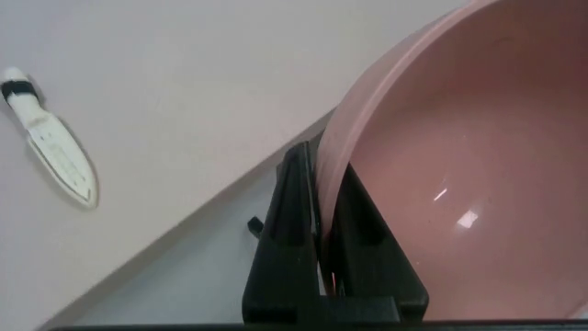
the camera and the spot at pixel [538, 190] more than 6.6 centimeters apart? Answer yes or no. Yes
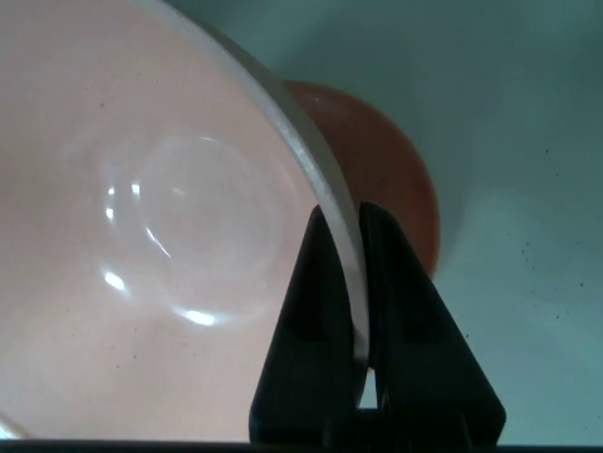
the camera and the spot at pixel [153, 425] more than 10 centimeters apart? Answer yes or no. Yes
